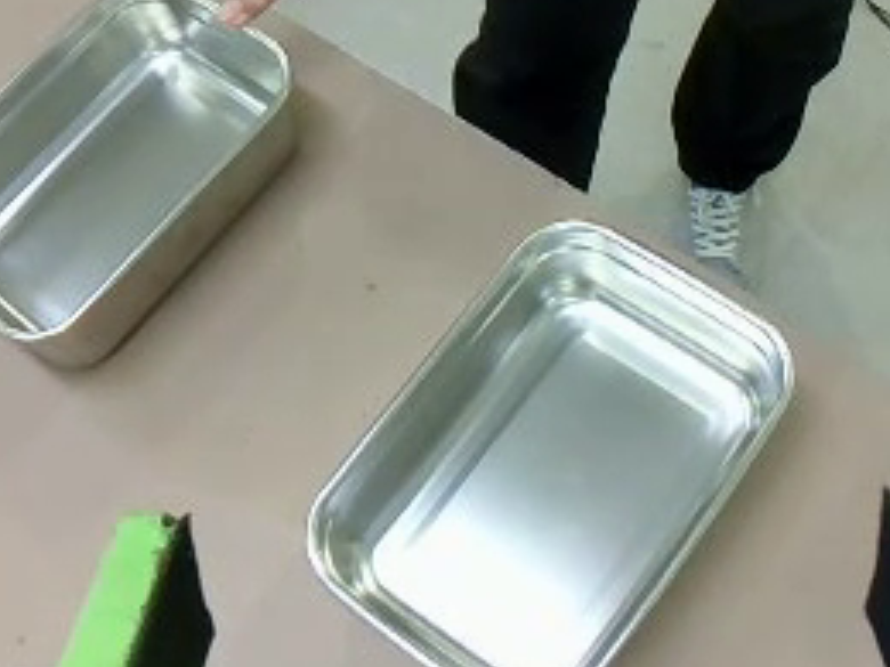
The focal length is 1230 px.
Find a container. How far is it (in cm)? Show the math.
Position in the image: (515, 511)
Opposite edges: (425, 366), (683, 558)
Apparent size = sqrt((683 - 425)**2 + (558 - 366)**2) = 322 px
Physical size ~ 13.4 cm
Distance = focal length * physical size / apparent size = 1230 * 13.4 / 322 = 51.2 cm
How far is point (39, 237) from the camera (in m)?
0.601
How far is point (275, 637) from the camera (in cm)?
49.1
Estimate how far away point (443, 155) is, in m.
0.601
